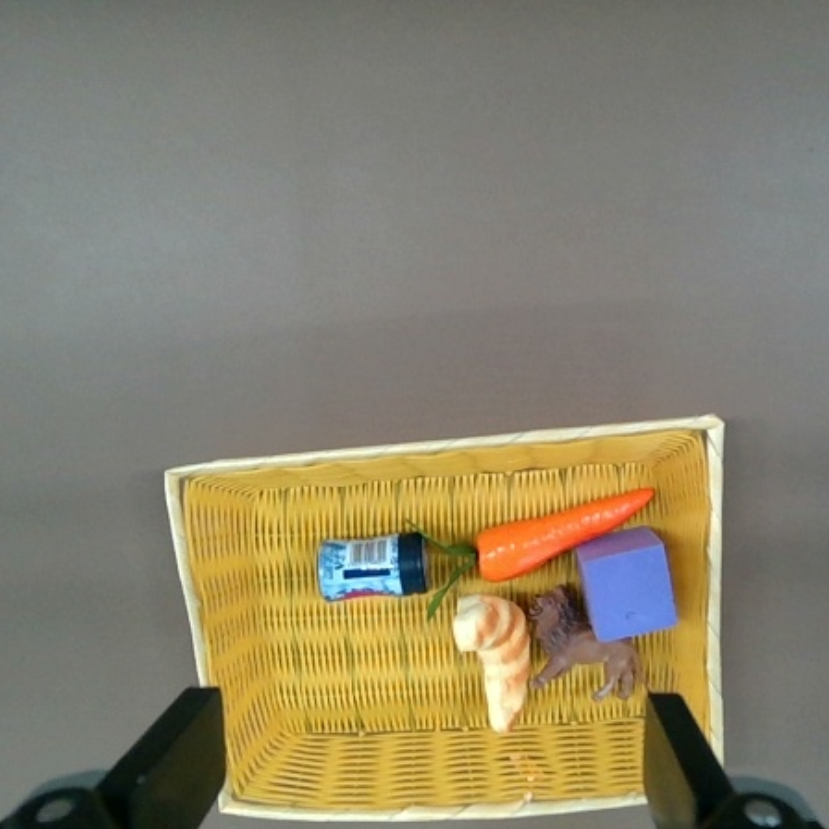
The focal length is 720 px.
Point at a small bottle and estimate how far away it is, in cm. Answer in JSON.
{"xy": [380, 565], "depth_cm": 52.2}
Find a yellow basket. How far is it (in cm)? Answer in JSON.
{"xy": [356, 704], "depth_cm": 58.9}
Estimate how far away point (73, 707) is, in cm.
60.0
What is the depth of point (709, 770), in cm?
11.6
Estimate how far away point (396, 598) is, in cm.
57.2
